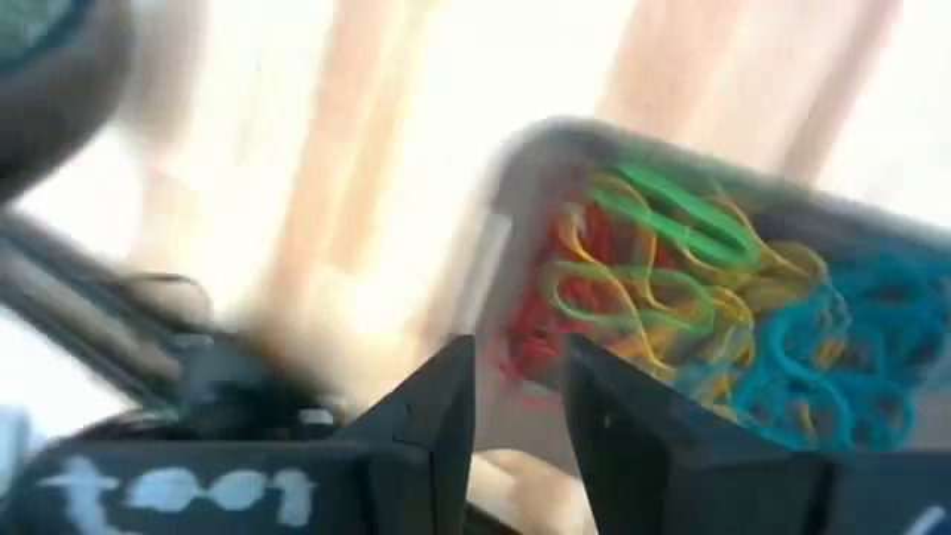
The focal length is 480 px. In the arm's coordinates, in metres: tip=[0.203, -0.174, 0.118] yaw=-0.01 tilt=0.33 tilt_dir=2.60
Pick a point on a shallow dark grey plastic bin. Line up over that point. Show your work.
Shallow dark grey plastic bin: at (566, 147)
Where the gripper would land: (579, 263)
Gap right in the image ≈ -0.008 m
Gap up in the image ≈ 0.055 m
Image right, in the arm's axes = (cos(yaw), sin(yaw)) = (cos(-0.01), sin(-0.01)) = (1.000, -0.010)
Image up, in the arm's axes = (-sin(yaw), cos(yaw)) = (0.010, 1.000)
Move = gap right × image right + gap up × image up = -0.008 × (1.000, -0.010) + 0.055 × (0.010, 1.000) = (-0.007, 0.055) m
Goal = tip + move = (0.203, -0.174) + (-0.007, 0.055) = (0.196, -0.119) m
Distance to move = √((-0.007)² + 0.055²) = 0.055 m
Lined up to begin with (within 0.02 m)? 0.055 ≥ 0.02, so no
